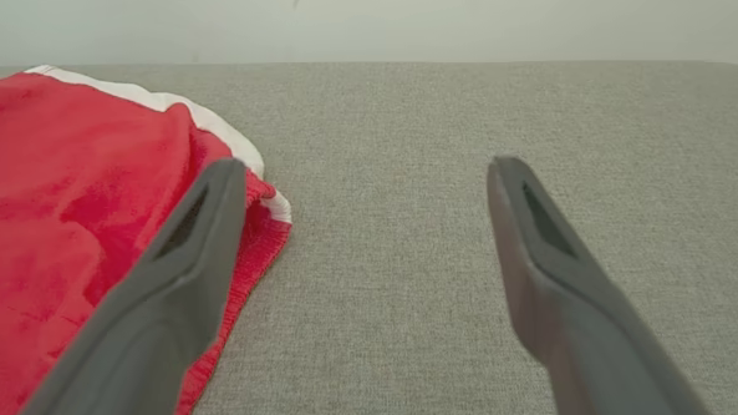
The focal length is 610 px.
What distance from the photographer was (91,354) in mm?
73

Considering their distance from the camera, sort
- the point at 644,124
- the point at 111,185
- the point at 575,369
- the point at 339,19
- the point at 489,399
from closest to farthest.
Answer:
the point at 575,369
the point at 489,399
the point at 111,185
the point at 644,124
the point at 339,19

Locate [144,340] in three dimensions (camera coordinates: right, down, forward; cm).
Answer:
(-2.6, 1.5, 7.6)

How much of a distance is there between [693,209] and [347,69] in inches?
10.12

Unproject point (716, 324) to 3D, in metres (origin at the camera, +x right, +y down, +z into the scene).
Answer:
(0.148, 0.049, 0.265)

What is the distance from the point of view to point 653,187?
1.096 feet

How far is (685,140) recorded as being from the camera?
0.38 m

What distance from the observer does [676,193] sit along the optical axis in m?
0.33

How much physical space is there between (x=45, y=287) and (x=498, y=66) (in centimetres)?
33.5

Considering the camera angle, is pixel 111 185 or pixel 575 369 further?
pixel 111 185

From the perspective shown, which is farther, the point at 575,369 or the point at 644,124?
the point at 644,124

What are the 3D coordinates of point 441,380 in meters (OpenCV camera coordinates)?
(0.028, 0.066, 0.249)

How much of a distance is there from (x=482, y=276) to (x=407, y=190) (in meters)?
0.07

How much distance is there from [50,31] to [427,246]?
53.0 cm

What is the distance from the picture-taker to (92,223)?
28.7 centimetres

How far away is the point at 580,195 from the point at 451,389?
0.14 metres

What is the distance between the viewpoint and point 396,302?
0.28 meters

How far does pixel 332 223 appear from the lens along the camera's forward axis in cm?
31.0

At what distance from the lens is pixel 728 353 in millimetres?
255

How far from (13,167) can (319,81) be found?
0.20 m

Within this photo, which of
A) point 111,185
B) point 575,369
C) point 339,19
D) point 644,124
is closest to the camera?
point 575,369

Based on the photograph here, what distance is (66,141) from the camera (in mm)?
354

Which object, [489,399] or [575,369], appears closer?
[575,369]
